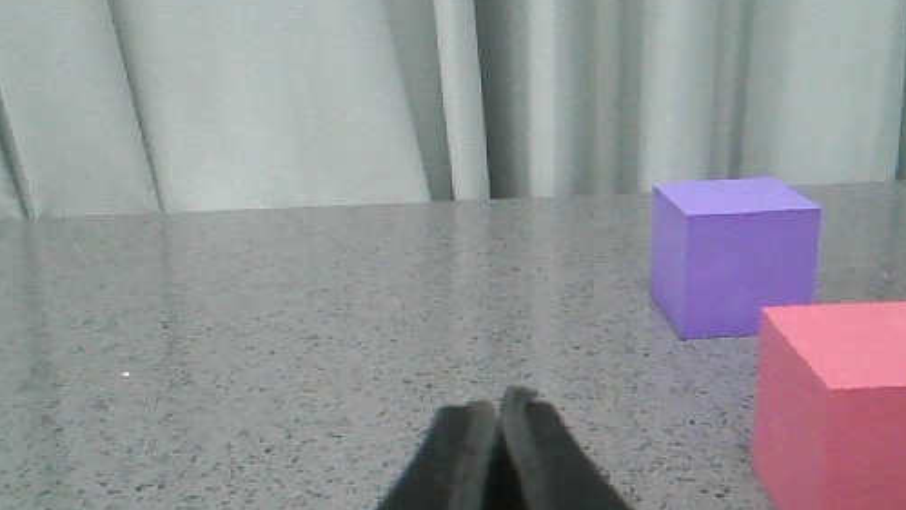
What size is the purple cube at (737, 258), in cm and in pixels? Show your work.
Physical size ~ 7.9 cm
Edge pixels: (652, 258), (816, 258)
Size in pixels = 816 - 652 = 164 px
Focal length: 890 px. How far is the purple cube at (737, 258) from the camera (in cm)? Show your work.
Depth = focal length * physical size / size in pixels = 890 * 7.9 / 164 = 42.9 cm
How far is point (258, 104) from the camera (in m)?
0.63
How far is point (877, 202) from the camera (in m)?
0.61
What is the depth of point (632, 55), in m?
0.65
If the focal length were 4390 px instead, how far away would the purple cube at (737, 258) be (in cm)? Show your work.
Depth = focal length * physical size / size in pixels = 4390 * 7.9 / 164 = 211.5 cm
